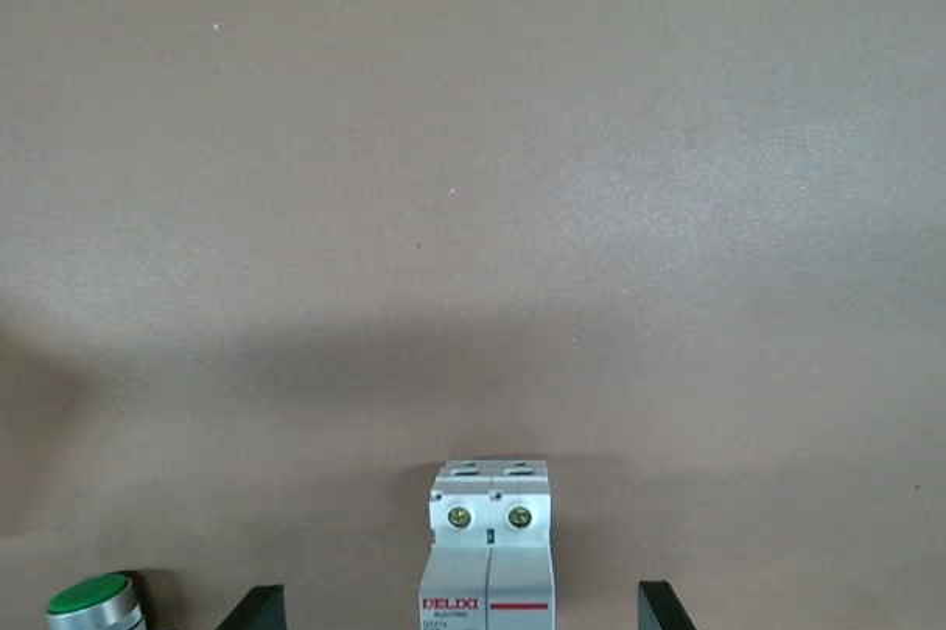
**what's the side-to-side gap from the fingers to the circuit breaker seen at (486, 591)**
0.3 inches right

